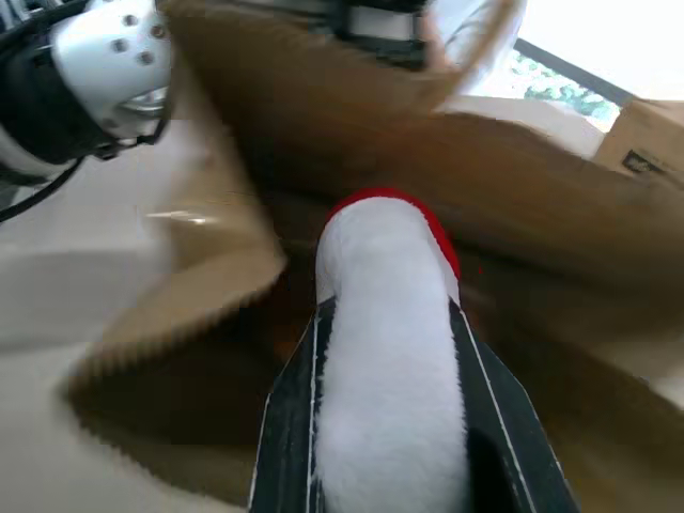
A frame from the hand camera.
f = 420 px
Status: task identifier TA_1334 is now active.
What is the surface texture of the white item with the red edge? Soft and fluffy
Please tell me the depth of the spot at (295, 413) as seen from the camera. Answer in inches. 2.4 inches
How far does the camera sit from the white plush toy @ (391, 363) (inches)? 2.3 inches
Which of the spot at (111, 102) and the spot at (405, 297) is the camera farther from? The spot at (111, 102)
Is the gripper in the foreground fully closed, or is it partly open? Partly open, around an item
Which is farther out, the spot at (446, 340) or the spot at (146, 118)? The spot at (146, 118)
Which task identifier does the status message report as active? The active task identifier is TA_1334.
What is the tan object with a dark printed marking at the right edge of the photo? It appears to be a cardboard box.
